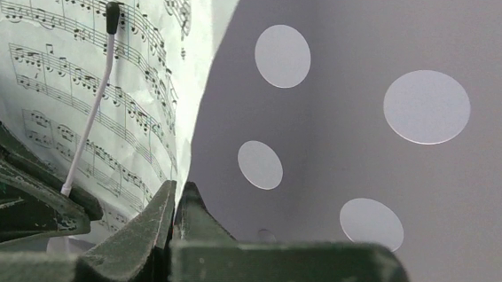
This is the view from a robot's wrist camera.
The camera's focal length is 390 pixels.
Horizontal alignment with the perforated plate at (344,152) requires moving which way, left or right? Tell me briefly. Answer: Going by the photo, right.
